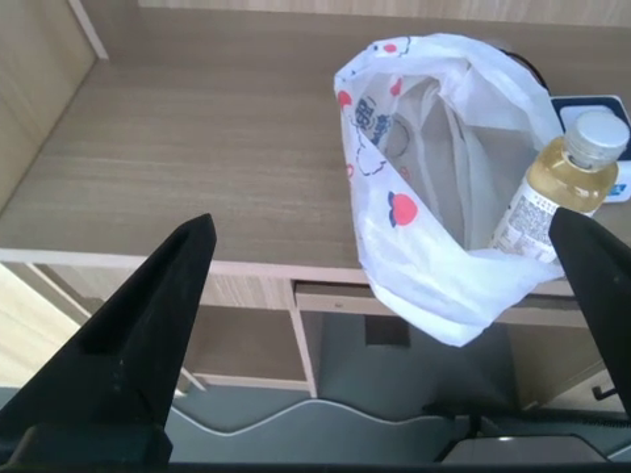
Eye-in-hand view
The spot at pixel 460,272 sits 33.2 centimetres from the camera.
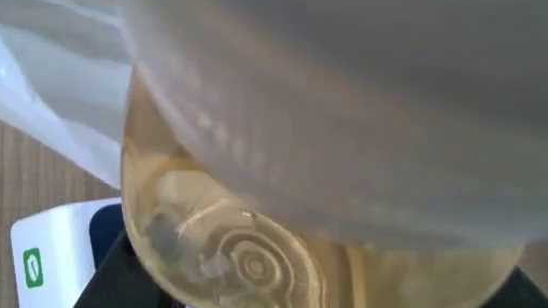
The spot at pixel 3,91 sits 13.6 centimetres from the camera.
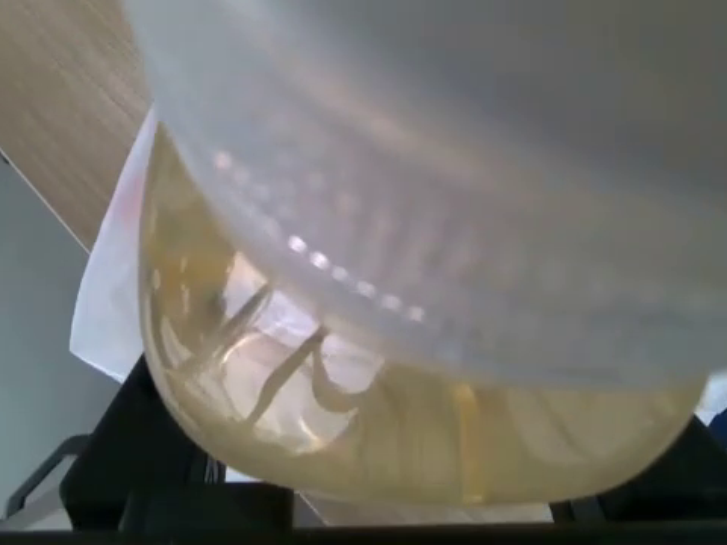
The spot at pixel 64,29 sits 32.1 centimetres from the camera.
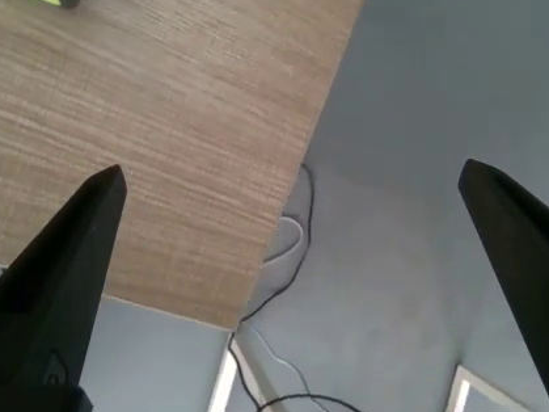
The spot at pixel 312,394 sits 108.0 centimetres from the camera.
